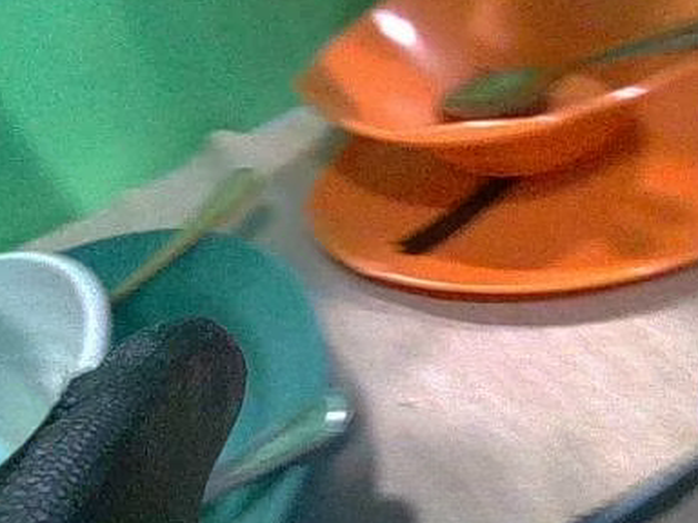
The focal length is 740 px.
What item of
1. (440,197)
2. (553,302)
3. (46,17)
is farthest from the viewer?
(46,17)

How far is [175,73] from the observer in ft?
1.373

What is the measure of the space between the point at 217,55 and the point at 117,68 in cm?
5.3

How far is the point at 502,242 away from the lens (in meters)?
0.284

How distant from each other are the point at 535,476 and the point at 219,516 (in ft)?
0.300

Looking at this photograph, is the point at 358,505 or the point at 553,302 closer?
the point at 358,505

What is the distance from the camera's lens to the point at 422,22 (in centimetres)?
37.2

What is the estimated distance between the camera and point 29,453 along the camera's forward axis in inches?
2.67

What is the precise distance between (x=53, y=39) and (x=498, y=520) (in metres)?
0.326

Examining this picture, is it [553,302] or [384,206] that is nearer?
[553,302]

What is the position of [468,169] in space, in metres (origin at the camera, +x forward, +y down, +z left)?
(0.306, -0.038, -0.050)

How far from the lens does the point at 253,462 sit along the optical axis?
207 mm

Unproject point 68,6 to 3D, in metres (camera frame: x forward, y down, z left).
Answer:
(0.387, -0.127, 0.139)

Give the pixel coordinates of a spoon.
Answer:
(620, 51)

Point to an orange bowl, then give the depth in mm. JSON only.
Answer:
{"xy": [538, 51], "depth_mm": 361}

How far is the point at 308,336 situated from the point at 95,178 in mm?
238

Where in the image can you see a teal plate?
(248,342)

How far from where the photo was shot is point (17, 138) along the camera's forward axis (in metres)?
0.408

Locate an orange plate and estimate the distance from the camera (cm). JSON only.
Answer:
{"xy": [638, 197], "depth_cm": 27.9}

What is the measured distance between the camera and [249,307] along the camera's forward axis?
27.6 centimetres

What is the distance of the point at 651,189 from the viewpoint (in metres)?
0.279

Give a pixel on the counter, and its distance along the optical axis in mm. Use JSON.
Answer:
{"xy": [584, 404], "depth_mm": 222}
